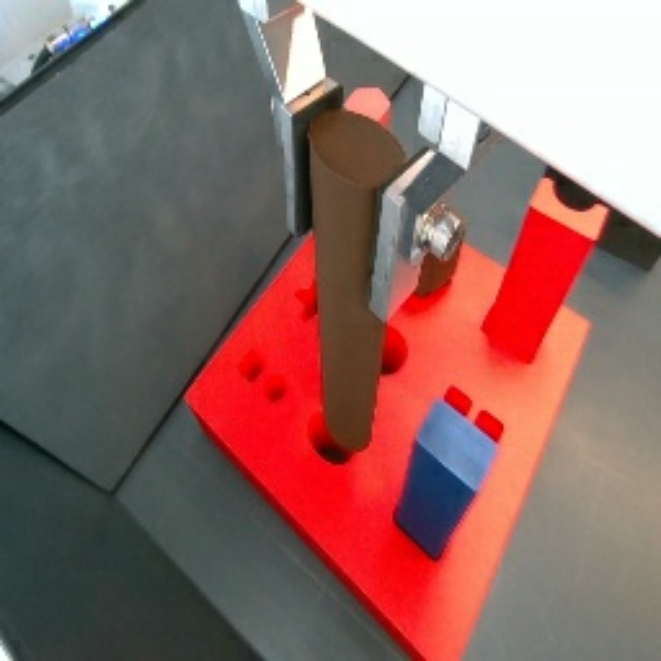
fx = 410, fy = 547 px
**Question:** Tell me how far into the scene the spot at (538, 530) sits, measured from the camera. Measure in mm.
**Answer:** Somewhere near 302 millimeters.

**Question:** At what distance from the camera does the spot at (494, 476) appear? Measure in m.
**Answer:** About 0.273 meters.

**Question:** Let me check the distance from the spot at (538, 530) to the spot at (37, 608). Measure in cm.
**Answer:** About 31.7 centimeters.

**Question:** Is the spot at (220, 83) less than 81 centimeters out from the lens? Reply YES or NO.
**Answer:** YES

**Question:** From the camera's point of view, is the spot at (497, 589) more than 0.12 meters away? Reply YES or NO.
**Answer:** YES

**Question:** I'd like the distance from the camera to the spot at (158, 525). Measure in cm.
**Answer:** I'd say 32.3 centimeters.

